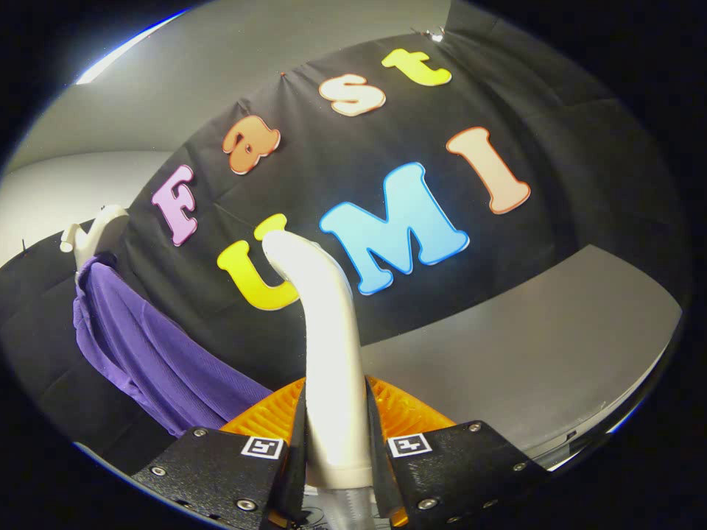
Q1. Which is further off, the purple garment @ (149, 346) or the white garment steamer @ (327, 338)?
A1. The purple garment.

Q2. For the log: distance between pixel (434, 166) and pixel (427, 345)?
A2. 52.6 cm.

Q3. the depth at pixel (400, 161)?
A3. 61.3 cm.

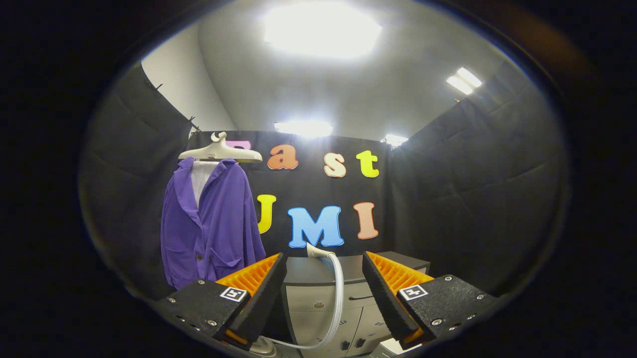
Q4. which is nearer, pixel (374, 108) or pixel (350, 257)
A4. Pixel (350, 257).

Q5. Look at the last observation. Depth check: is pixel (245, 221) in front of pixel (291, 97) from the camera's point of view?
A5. Yes.

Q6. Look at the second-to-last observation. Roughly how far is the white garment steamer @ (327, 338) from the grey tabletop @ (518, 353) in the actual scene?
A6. 27.1 cm.

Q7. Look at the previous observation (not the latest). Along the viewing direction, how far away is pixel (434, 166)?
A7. 59.4 cm.

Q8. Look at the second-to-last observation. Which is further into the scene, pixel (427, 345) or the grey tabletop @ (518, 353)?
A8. Pixel (427, 345).

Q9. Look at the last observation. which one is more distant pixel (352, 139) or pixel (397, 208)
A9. Pixel (352, 139).

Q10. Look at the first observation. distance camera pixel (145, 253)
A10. 82.8 cm.

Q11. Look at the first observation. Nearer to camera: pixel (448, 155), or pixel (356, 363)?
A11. Pixel (356, 363).

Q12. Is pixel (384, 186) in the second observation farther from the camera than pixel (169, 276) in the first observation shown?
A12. Yes.

